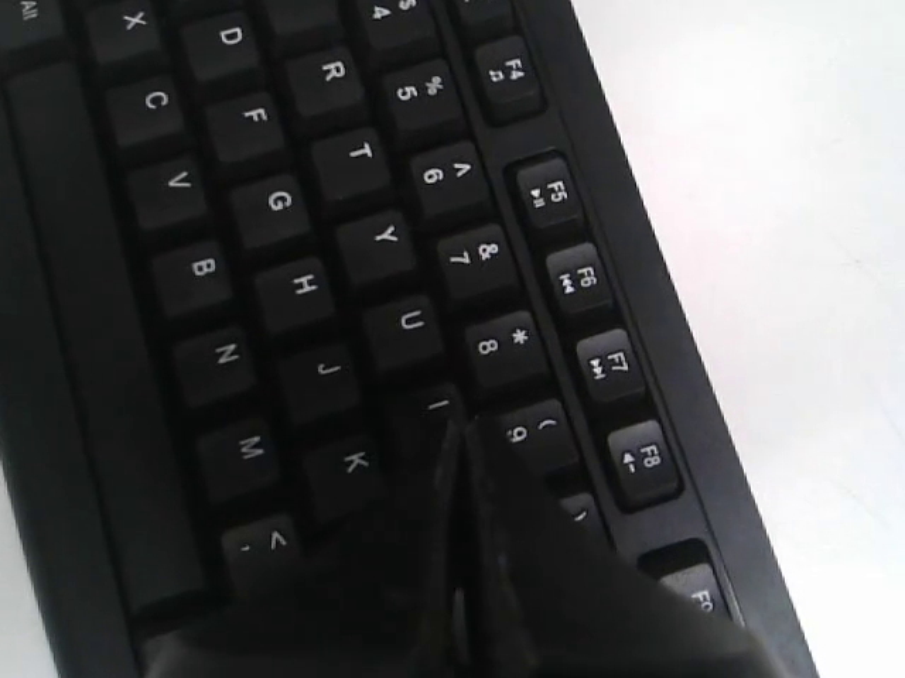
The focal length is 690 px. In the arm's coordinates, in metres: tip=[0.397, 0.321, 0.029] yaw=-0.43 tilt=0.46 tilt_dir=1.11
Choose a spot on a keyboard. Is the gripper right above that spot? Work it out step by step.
Keyboard: at (313, 229)
Going straight down, the gripper lands at: (455, 489)
Offset right in the image ≈ -0.031 m
Offset up in the image ≈ 0.053 m
Image right, in the arm's axes = (cos(yaw), sin(yaw)) = (cos(-0.43), sin(-0.43)) = (0.909, -0.417)
Image up, in the arm's axes = (-sin(yaw), cos(yaw)) = (0.417, 0.909)
Move = offset right * image right + offset up * image up = -0.031 * (0.909, -0.417) + 0.053 * (0.417, 0.909) = (-0.006, 0.061) m
Goal = tip + move = (0.397, 0.321) + (-0.006, 0.061) = (0.391, 0.382) m
Length of the move = sqrt((-0.006)^2 + 0.061^2) = 0.061 m
Lined up (within 0.02 m)? 0.061 >= 0.02, so no
